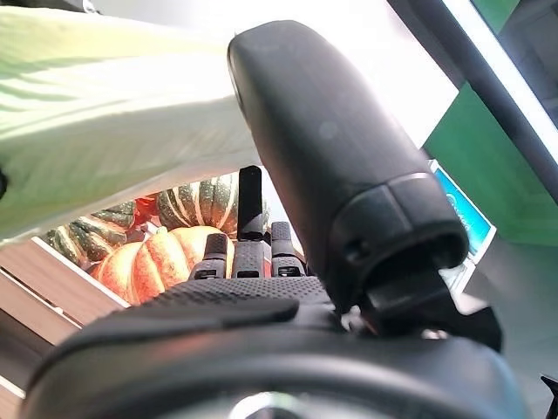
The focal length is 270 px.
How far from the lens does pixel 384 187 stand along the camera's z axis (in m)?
0.05

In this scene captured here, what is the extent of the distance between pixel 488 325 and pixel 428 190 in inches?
1.20

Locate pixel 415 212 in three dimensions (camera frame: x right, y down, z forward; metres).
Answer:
(0.027, 0.002, 0.051)

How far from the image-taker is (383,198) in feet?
0.17

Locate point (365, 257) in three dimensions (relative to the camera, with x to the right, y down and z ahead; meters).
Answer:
(0.018, 0.011, 0.052)

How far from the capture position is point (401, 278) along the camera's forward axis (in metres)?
0.05

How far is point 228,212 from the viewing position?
0.46m

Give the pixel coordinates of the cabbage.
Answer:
(105, 114)

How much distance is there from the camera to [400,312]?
52 mm

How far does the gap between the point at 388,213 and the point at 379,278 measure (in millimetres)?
14

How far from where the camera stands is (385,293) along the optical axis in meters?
0.05

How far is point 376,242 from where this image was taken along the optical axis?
0.05 m

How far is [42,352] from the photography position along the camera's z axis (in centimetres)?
34.2
